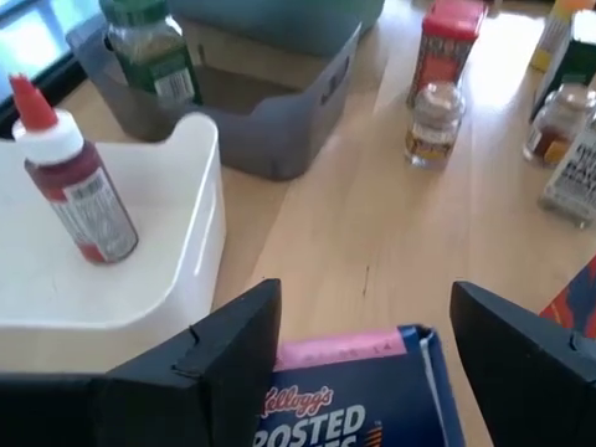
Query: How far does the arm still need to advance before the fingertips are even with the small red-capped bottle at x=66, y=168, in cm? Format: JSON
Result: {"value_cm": 10.6}
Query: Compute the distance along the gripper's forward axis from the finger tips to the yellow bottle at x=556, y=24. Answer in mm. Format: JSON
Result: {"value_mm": 354}
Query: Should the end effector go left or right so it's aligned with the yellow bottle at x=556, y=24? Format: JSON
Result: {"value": "right"}
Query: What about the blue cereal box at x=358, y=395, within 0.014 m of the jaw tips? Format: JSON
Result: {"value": false}
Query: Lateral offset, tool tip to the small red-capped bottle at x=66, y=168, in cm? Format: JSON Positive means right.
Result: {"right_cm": -14.5}
